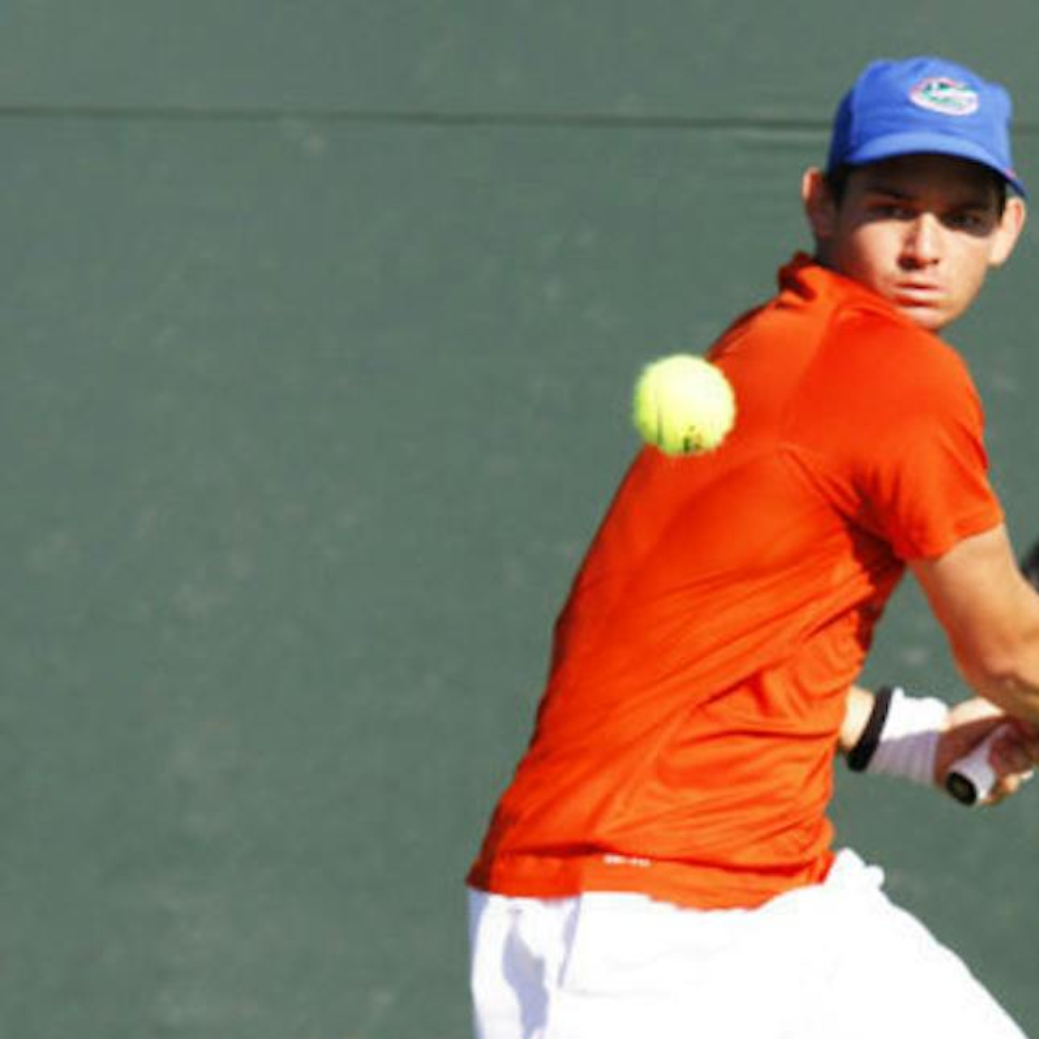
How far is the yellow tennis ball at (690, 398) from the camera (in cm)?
671.9
